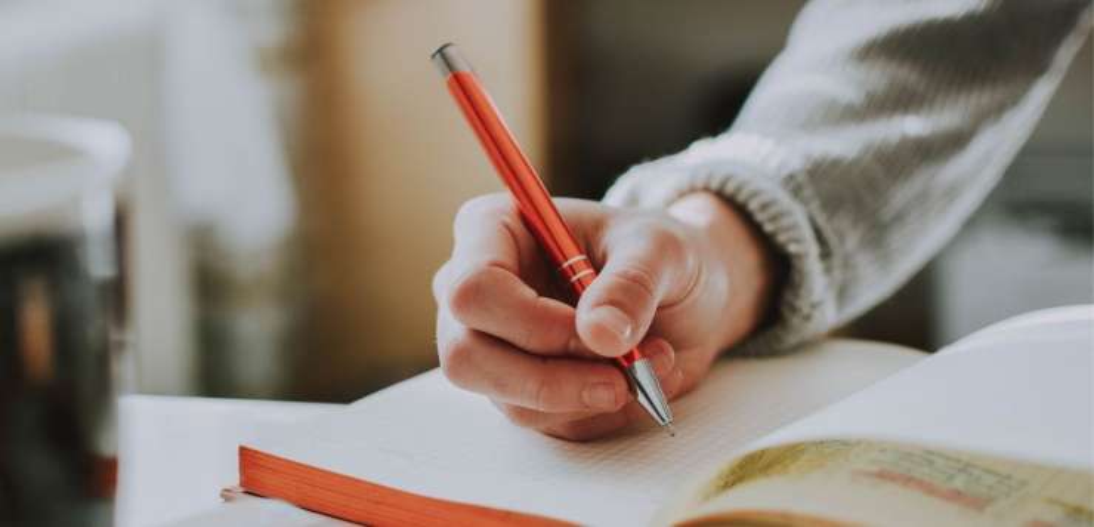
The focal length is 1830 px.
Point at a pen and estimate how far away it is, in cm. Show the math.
Location: (540, 212)
Endpoints: (442, 46), (670, 431)
Apparent span = √((670 − 442)² + (431 − 46)²) = 447 px
Physical span ≈ 13.2 cm
Depth = focal length × physical span ÷ apparent span = 1830 × 13.2 ÷ 447 = 54.0 cm
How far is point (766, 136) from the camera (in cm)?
66.7
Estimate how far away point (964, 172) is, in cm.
71.5
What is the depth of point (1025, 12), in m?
0.693
